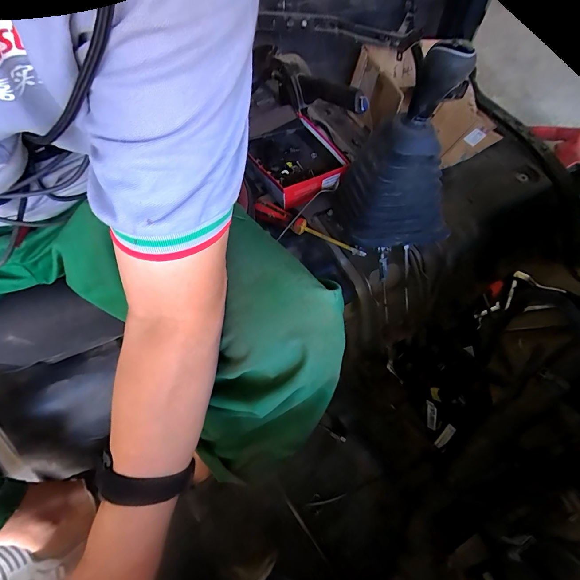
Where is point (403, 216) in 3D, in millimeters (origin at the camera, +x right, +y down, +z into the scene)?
(164, -106, 450)

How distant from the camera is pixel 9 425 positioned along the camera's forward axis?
1.534 feet

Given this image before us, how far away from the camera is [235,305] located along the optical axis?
25.3 cm

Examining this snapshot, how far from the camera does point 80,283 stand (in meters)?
0.35

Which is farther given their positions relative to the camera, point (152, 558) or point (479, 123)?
point (479, 123)

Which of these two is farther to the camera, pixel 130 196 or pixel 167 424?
pixel 167 424

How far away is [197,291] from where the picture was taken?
227 millimetres

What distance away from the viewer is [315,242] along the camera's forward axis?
54.5 cm

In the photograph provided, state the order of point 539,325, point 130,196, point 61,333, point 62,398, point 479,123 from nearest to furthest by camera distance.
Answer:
point 130,196 → point 61,333 → point 62,398 → point 539,325 → point 479,123

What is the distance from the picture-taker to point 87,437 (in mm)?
506

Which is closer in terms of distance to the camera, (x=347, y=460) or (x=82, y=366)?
(x=82, y=366)

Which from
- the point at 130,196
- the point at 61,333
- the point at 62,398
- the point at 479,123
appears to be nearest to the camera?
the point at 130,196

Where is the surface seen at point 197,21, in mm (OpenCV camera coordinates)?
(-41, -120, 139)

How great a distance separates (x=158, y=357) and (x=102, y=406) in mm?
369

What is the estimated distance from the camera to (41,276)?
15.03 inches

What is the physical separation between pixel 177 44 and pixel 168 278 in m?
0.13

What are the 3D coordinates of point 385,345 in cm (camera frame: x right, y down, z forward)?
(16.9, 9.8, 55.4)

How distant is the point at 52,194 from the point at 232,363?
27.4cm

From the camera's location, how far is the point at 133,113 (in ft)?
0.52

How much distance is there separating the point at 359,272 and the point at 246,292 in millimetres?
328

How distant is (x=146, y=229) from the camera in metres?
0.18

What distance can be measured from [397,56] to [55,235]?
2.962 ft

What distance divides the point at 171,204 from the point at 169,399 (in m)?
0.14
